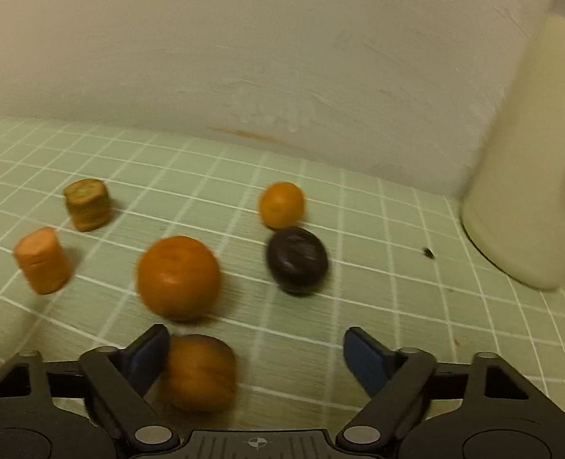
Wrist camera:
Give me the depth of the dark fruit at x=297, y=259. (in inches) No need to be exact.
approx. 8 inches
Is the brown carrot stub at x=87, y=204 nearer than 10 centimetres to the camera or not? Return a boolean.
false
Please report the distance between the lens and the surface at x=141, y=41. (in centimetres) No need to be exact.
approx. 33 centimetres
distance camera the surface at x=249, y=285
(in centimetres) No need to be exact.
approx. 21 centimetres
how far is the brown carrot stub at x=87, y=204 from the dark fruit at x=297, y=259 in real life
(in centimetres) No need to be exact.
approx. 14 centimetres
